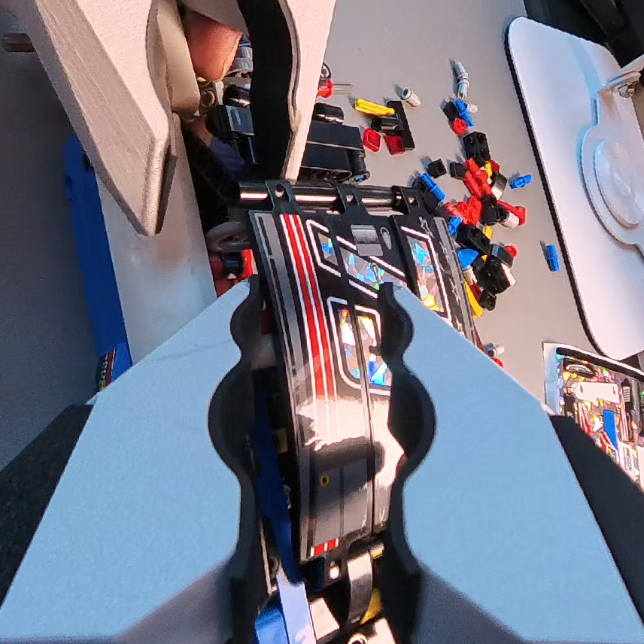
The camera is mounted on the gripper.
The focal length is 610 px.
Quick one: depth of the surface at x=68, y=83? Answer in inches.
Seen from the camera, the surface at x=68, y=83 lies at a depth of 4.6 inches.
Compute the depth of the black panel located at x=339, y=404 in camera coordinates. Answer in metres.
The range from the camera to the black panel located at x=339, y=404 is 0.145 metres.
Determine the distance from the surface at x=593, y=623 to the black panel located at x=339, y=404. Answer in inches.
The 3D distance between the surface at x=593, y=623 and the black panel located at x=339, y=404 comes to 3.4 inches.
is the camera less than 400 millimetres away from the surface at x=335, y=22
yes
